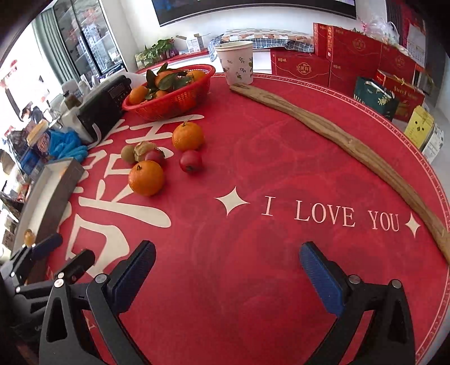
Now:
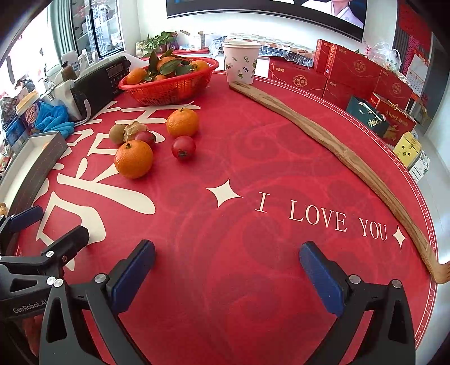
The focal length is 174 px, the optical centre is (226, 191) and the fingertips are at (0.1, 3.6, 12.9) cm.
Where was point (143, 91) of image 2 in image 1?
[146, 109]
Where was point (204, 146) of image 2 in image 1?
[210, 157]
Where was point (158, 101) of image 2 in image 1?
[163, 116]
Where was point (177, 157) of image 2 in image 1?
[185, 171]
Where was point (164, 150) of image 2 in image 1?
[174, 165]
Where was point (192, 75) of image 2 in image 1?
[190, 86]
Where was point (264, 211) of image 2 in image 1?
[270, 214]
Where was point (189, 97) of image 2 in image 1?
[191, 107]
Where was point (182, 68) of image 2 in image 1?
[180, 81]
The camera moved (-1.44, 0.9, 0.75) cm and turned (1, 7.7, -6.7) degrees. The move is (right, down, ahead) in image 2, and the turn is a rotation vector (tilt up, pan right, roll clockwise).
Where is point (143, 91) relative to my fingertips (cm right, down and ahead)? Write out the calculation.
Match in image 1: (146, 109)
Lens distortion: too large to triangulate
Depth by eye ≈ 19.2 cm
Right of the camera ≈ -11.6 cm
Down from the camera ≈ -14.1 cm
From the fingertips = (right, down, depth) − fingertips = (-11.6, -14.1, 19.2) − (0.1, 3.6, 12.9) = (-11.7, -17.7, 6.3) cm
If I closed now, would that point be between the fingertips? no
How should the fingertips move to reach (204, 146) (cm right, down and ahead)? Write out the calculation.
Match in image 1: (210, 157)
Lens distortion: too large to triangulate
Depth by eye ≈ 17.5 cm
Right of the camera ≈ -2.3 cm
Down from the camera ≈ -4.7 cm
From the fingertips = (right, down, depth) − fingertips = (-2.3, -4.7, 17.5) − (0.1, 3.6, 12.9) = (-2.4, -8.3, 4.6) cm
If I closed now, would that point be between the fingertips? no
